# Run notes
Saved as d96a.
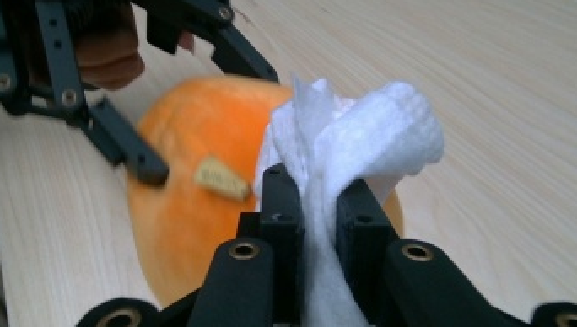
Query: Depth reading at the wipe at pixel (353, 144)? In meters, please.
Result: 0.097m
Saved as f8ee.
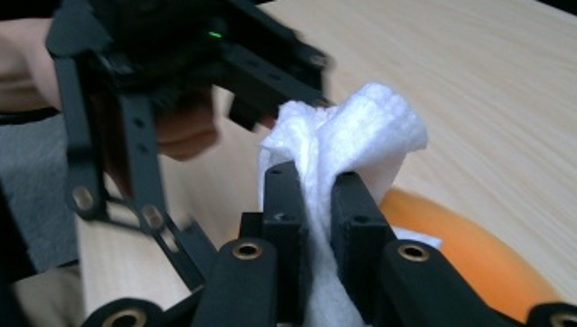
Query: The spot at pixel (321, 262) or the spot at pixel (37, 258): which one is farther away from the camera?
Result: The spot at pixel (37, 258)
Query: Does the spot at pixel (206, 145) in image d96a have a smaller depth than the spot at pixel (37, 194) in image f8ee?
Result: Yes
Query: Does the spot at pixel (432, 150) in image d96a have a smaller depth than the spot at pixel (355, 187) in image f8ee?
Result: No
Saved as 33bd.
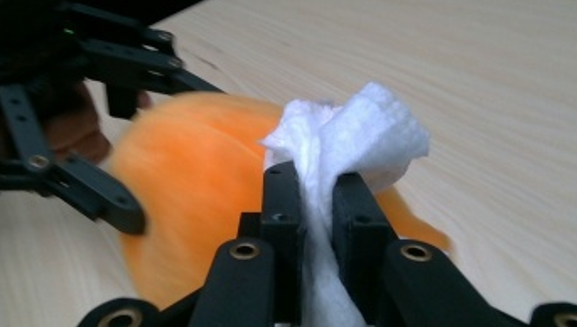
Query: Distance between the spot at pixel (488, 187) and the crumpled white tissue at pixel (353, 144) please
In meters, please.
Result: 0.184m
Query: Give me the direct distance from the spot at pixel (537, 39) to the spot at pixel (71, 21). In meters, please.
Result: 0.378m
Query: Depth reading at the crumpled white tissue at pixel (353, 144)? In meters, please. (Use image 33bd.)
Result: 0.095m
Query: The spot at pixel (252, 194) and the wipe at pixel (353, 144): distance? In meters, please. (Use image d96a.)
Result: 0.033m
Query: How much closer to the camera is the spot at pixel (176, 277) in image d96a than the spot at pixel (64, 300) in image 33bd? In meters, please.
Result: 0.117m
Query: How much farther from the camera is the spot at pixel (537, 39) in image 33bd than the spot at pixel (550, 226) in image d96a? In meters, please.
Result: 0.116m
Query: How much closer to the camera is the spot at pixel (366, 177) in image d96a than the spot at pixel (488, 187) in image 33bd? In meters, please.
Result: 0.142m
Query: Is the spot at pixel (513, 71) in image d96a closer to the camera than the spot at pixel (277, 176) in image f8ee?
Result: No
